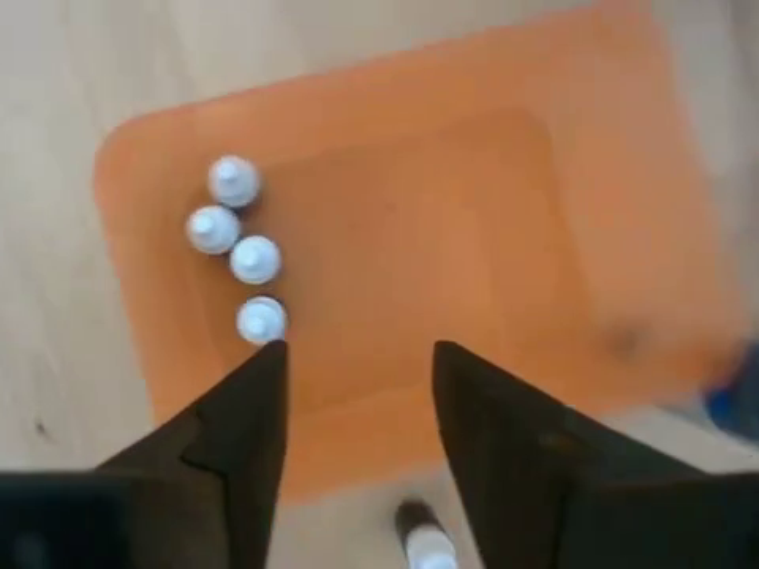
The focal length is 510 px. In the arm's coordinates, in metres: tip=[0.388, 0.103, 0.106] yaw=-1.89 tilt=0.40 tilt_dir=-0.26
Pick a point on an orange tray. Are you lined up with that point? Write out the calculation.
Orange tray: at (449, 223)
Where the gripper would land: (352, 340)
Gap right in the picture ≈ 0.043 m
Gap up in the picture ≈ 0.052 m
Picture right, in the arm's axes = (cos(yaw), sin(yaw)) = (cos(-1.89), sin(-1.89)) = (-0.314, -0.949)
Picture up, in the arm's axes = (-sin(yaw), cos(yaw)) = (0.949, -0.314)
Move = gap right × picture right + gap up × picture up = 0.043 × (-0.314, -0.949) + 0.052 × (0.949, -0.314) = (0.036, -0.057) m
Target = tip + move = (0.388, 0.103) + (0.036, -0.057) = (0.424, 0.046) m
Length of the move = √(0.036² + (-0.057)²) = 0.067 m
Lined up (within 0.02 m)? 0.067 ≥ 0.02, so no
